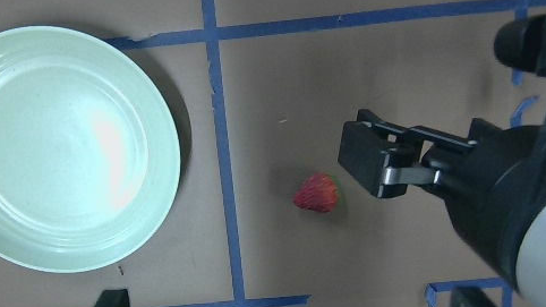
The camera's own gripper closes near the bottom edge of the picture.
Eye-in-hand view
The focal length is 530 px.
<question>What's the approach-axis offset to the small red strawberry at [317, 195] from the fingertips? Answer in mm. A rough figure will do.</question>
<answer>276 mm along the approach axis.</answer>
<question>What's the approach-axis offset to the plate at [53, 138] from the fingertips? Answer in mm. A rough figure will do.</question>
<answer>270 mm along the approach axis.</answer>
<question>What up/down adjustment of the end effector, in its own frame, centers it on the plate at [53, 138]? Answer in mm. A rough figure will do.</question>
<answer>Jog 11 mm up.</answer>
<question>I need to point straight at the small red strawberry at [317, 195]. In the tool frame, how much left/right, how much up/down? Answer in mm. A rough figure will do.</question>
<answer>The gripper should go 38 mm right and 36 mm down.</answer>
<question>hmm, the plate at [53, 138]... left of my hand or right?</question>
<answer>My answer: left.</answer>
